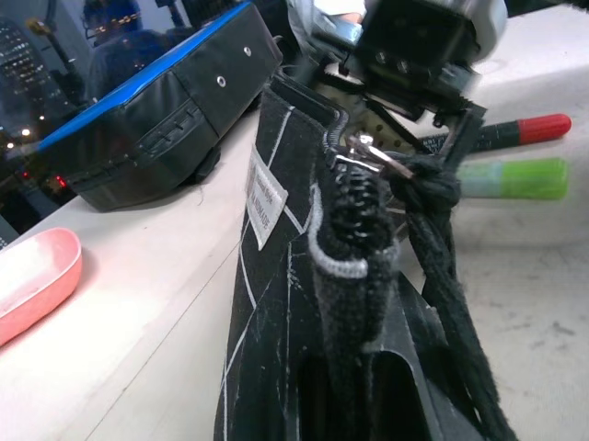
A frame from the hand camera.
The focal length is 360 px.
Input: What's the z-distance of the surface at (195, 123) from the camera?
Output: 43.2 centimetres
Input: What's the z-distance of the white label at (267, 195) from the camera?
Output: 13.6 centimetres
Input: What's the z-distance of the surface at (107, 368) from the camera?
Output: 24.0 centimetres
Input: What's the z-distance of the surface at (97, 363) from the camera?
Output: 24.9 centimetres
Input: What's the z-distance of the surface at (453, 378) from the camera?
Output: 6.2 centimetres
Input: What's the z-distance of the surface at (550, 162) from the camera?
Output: 22.9 centimetres
